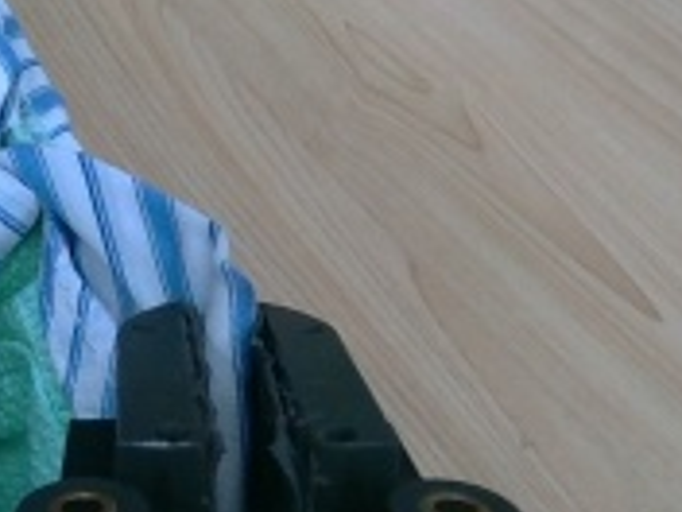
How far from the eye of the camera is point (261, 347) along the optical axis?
94mm

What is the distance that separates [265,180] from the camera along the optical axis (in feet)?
0.811

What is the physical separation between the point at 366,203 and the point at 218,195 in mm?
43

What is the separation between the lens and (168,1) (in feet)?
0.890

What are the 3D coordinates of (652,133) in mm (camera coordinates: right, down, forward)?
(97, -38, 303)

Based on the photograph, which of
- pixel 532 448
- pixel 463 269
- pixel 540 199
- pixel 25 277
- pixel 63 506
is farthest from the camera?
pixel 540 199

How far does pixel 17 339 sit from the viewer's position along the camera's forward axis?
0.311ft

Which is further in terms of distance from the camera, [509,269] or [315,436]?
[509,269]

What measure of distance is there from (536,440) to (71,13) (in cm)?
18.4

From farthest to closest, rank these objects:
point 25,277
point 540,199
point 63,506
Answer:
point 540,199, point 25,277, point 63,506

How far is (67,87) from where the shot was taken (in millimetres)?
243

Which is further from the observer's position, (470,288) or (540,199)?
(540,199)

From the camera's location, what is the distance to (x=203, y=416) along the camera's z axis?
7.9 cm

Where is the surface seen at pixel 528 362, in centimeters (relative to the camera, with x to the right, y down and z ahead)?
(4.9, 2.9, 24.3)

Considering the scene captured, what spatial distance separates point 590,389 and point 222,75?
139mm

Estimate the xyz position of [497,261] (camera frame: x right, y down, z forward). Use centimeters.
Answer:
(4.3, 0.2, 25.8)

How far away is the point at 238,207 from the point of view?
24.0 centimetres

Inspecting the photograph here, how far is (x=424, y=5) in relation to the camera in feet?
0.995

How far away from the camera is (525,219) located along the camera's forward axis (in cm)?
26.9

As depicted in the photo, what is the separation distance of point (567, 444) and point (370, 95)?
119 mm

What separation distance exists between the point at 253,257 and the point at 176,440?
0.526ft

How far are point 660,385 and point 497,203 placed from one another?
0.220 feet
